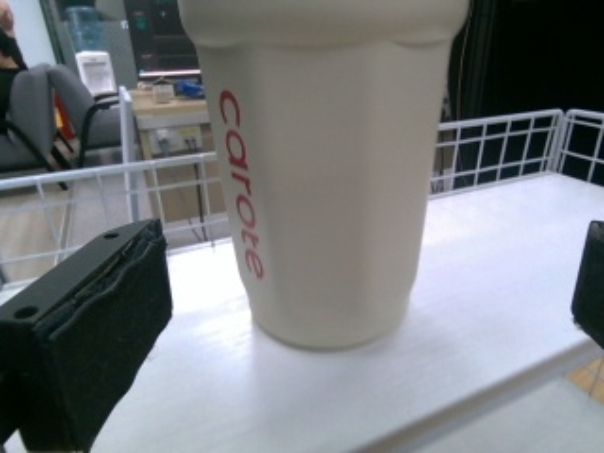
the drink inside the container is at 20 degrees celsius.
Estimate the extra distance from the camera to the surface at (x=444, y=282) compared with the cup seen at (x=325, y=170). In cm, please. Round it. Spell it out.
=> eight centimetres
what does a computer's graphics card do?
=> it processes and renders the images that get shown on the screen.
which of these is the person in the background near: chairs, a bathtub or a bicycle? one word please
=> chairs
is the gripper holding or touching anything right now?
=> no, its fingers are open and not touching anything.
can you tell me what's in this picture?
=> a cream cup with red lettering stands on a white surface between two black gripper fingers, with a wire rack edge and some office chairs behind it.
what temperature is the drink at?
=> 20 degrees celsius
